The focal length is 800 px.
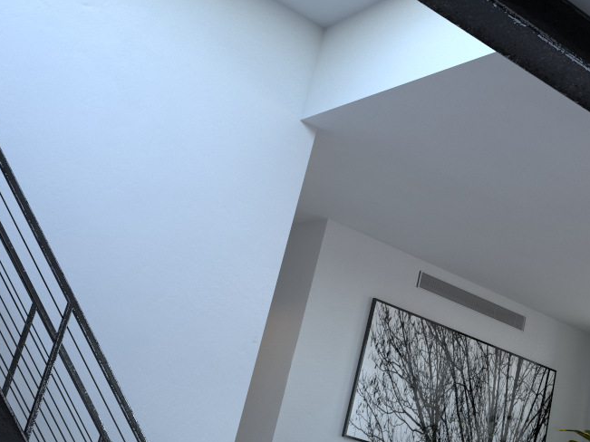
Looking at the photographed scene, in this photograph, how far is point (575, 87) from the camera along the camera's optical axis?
1.20 m

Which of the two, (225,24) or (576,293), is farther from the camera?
(576,293)

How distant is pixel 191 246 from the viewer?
15.6 ft

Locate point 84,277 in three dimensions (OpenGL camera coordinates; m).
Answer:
(-1.16, -0.31, -4.40)

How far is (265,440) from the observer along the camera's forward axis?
6.90 m

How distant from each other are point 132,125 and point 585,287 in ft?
15.3

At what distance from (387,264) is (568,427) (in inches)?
119

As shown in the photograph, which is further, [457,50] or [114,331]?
[114,331]

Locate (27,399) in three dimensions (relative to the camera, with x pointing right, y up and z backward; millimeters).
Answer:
(-1392, -931, -4177)

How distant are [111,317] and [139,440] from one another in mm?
1027

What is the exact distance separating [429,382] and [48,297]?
4.50 meters

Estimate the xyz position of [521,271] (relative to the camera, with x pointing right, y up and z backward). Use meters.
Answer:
(2.07, -0.46, -7.40)

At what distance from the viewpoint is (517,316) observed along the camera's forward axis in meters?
8.70

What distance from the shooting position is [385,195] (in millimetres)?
6309

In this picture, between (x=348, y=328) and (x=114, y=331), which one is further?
(x=348, y=328)

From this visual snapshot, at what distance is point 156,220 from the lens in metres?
4.66

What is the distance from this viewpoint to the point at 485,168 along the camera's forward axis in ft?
17.4

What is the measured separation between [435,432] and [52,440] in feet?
14.7

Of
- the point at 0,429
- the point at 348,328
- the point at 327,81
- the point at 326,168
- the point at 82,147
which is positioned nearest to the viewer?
the point at 0,429

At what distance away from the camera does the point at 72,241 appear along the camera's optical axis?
4380mm

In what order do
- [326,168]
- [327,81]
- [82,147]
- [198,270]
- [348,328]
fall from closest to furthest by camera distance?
[82,147]
[198,270]
[327,81]
[326,168]
[348,328]

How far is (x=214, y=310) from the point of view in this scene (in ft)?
15.8

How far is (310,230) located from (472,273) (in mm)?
1705
